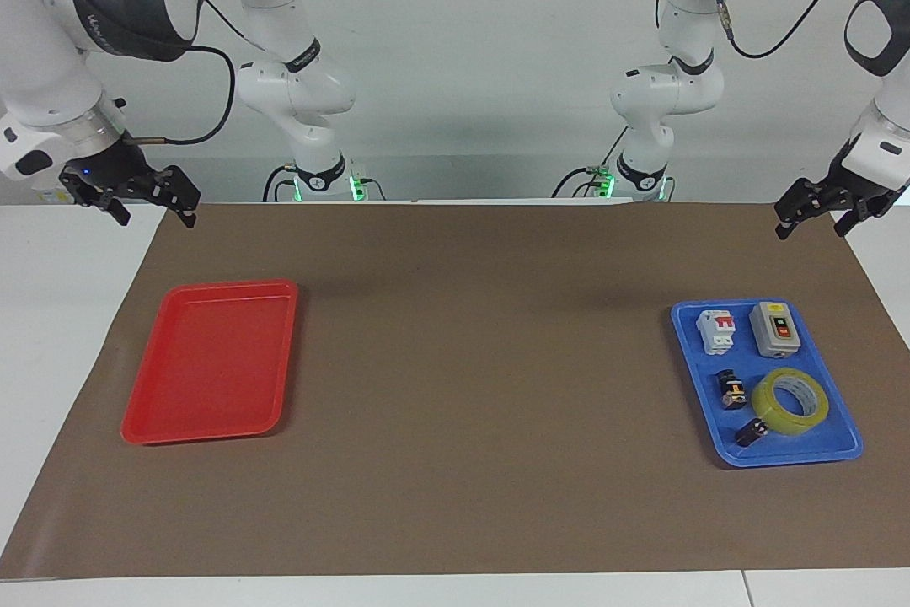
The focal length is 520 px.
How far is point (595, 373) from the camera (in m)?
0.985
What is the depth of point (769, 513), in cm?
84.0
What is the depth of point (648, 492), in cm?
85.6
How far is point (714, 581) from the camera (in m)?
0.780
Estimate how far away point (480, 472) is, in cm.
86.8
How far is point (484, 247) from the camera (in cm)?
116.8
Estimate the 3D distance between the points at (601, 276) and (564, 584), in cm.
61.1
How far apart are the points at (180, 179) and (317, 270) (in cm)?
46.6
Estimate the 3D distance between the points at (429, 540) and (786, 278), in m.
0.917
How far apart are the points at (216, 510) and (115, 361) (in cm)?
37.7
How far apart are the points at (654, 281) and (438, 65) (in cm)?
99.7
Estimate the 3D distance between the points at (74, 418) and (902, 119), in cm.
128.3
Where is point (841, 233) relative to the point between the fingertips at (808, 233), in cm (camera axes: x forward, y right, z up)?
-0.4, 4.5, -0.1
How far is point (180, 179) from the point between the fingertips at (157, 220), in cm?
11.1
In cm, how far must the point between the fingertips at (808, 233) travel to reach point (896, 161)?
20.7
